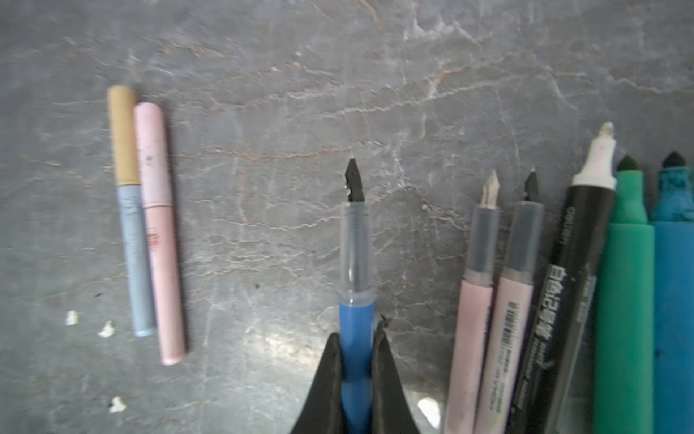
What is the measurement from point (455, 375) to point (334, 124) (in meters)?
0.123

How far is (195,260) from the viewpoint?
140 mm

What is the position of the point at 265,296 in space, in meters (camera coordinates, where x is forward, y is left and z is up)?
(0.130, 0.048, -0.044)

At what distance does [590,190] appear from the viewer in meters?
0.094

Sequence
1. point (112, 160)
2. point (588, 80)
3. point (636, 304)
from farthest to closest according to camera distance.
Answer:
point (112, 160) > point (588, 80) > point (636, 304)

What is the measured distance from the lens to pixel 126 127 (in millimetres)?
145

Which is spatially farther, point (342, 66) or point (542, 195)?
point (342, 66)

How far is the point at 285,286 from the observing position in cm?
12.9

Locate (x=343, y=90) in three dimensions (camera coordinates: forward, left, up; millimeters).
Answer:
(130, 6, 58)

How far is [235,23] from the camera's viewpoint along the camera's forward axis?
146 mm

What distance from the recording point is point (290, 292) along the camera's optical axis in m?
0.128

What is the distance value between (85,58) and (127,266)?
14.3 centimetres

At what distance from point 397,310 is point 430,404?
0.041 m

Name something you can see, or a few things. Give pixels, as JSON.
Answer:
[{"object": "uncapped blue pen", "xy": [355, 259]}]

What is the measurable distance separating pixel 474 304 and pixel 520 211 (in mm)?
41

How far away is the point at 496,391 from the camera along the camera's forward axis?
9.8 cm

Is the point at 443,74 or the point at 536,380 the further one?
the point at 443,74

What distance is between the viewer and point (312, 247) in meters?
0.127
